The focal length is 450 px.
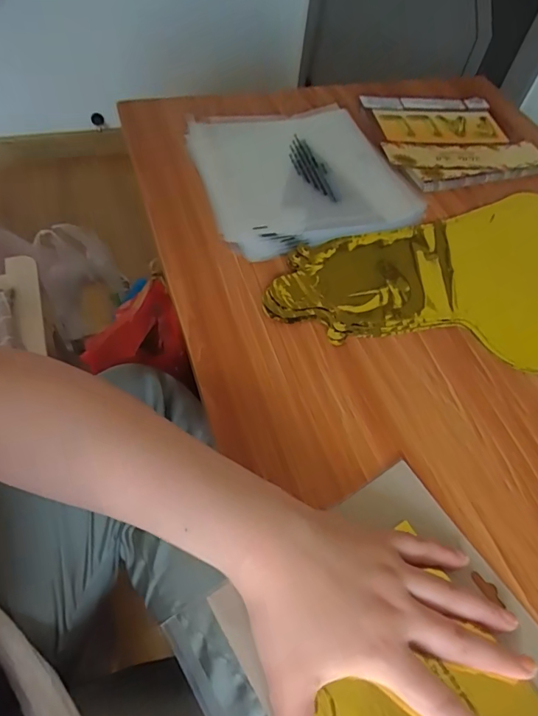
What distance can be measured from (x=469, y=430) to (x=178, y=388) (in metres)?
0.30

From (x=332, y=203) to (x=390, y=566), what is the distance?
1.161ft

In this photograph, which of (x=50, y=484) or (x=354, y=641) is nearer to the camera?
(x=354, y=641)

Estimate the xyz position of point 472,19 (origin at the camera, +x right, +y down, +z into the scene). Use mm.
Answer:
(403, -669, 887)

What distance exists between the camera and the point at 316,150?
0.52 m

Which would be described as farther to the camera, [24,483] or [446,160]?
[446,160]

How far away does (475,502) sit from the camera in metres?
0.32

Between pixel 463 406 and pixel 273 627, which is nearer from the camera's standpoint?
pixel 273 627

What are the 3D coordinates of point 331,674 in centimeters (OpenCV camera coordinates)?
(3.3, 16.6, 23.3)

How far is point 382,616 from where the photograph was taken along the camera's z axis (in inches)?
9.56

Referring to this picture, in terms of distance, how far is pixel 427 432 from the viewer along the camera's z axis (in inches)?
13.39

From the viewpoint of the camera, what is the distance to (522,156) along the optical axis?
54.6 centimetres

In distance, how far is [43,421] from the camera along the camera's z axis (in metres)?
0.28

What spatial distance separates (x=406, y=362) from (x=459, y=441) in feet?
0.24

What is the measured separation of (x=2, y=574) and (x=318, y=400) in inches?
13.83

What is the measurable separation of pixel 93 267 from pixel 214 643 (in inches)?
42.18

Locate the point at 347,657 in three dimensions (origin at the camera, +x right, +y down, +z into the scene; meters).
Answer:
(0.041, 0.158, 0.233)

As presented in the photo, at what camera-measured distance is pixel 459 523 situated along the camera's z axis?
1.009 feet

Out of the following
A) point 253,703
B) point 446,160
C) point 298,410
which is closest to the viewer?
point 298,410

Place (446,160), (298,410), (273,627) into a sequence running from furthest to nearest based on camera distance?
1. (446,160)
2. (298,410)
3. (273,627)

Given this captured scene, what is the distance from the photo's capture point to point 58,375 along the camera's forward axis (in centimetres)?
30.0

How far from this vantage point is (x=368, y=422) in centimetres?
34.2

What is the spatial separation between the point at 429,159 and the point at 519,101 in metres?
0.45
